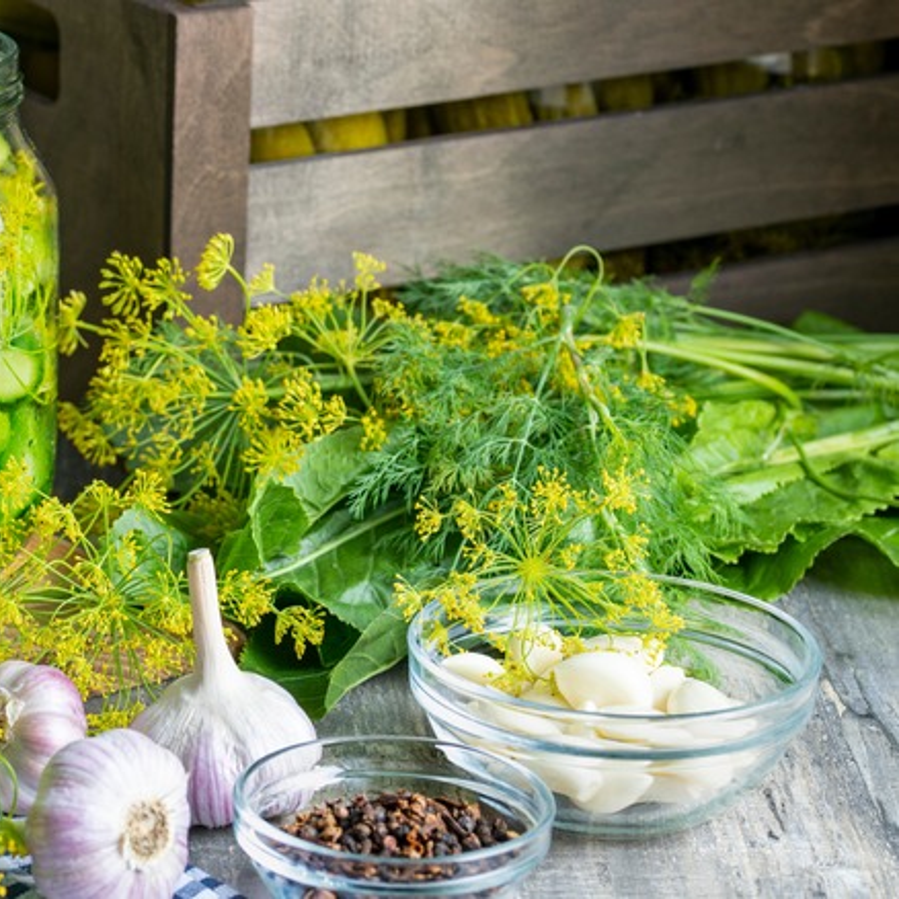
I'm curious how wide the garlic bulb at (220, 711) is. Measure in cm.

5 cm

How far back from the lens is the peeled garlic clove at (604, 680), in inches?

37 in

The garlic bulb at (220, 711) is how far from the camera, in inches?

37 in

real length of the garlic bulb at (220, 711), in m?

0.08 m

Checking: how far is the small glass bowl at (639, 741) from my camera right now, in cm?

92 cm

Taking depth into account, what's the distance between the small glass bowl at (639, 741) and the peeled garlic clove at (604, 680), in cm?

3 cm

